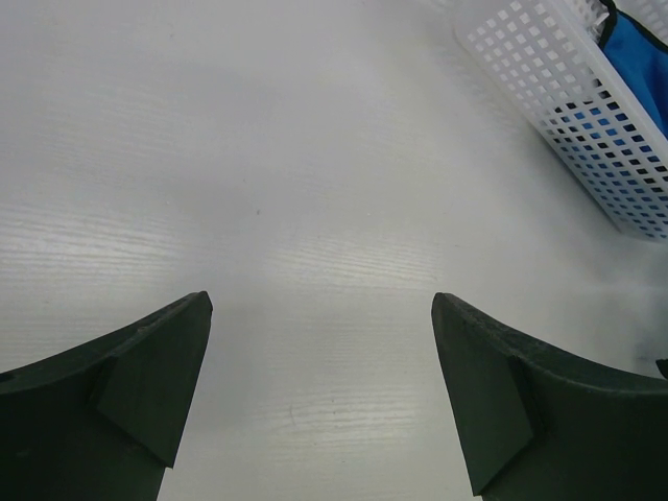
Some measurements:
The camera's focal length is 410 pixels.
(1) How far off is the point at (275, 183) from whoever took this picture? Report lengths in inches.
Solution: 10.8 inches
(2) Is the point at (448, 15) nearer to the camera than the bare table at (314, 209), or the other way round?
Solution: The bare table at (314, 209)
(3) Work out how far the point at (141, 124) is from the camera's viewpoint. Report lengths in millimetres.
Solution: 246 millimetres
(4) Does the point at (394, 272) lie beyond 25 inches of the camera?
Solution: No
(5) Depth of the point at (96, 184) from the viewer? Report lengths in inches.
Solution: 9.3 inches
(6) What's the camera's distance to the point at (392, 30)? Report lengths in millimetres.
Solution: 317 millimetres
